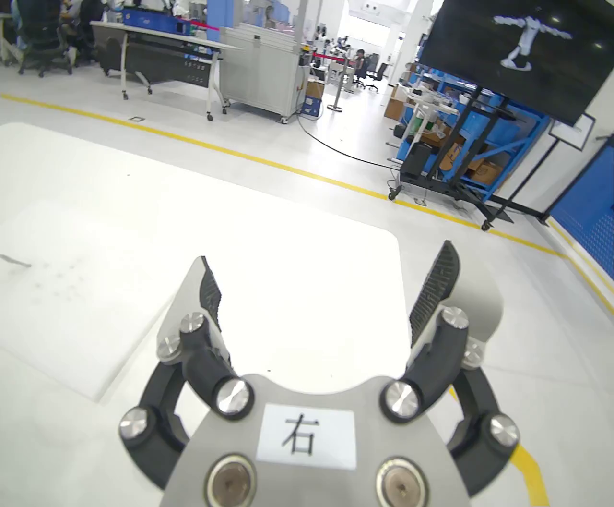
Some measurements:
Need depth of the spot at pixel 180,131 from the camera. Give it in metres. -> Estimated at 2.250 m.
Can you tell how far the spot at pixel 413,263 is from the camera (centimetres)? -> 160.6 cm, roughly.
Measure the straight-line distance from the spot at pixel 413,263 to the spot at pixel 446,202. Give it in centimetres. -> Roughly 116.8 cm.
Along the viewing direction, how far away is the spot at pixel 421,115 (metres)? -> Approximately 2.658 m.
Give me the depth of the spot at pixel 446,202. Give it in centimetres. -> I'd say 235.8 cm.
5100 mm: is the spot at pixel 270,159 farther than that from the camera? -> nope
